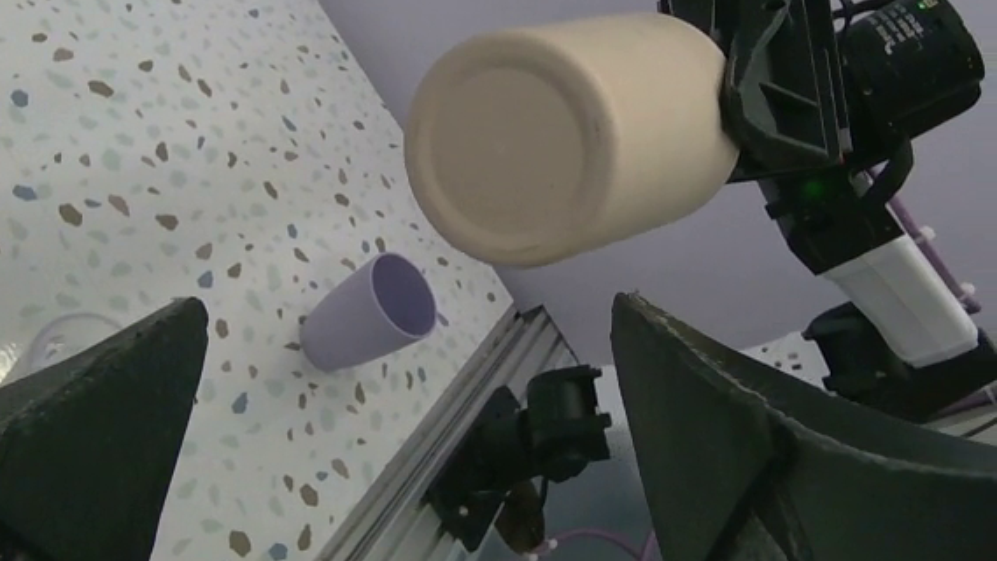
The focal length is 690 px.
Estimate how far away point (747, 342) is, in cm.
86.0
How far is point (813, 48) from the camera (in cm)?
29.7
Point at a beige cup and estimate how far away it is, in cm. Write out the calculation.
Pixel: (563, 139)
Endpoints: (553, 25), (584, 249)
Apparent span = sqrt((584 - 553)^2 + (249 - 25)^2) = 226 px
Real span: about 5.5 cm
Distance from the camera = focal length * real span / apparent span = 690 * 5.5 / 226 = 16.8 cm
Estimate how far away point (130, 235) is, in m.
0.517
